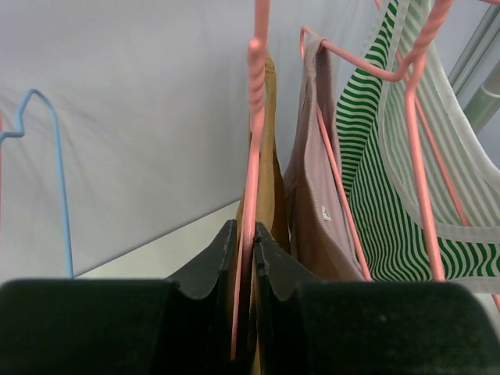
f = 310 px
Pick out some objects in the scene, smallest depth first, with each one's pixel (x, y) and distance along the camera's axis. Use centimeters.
mauve garment: [321, 239], 21.6 cm
white pipe: [485, 102], 24.4 cm
green striped garment: [378, 177], 35.0 cm

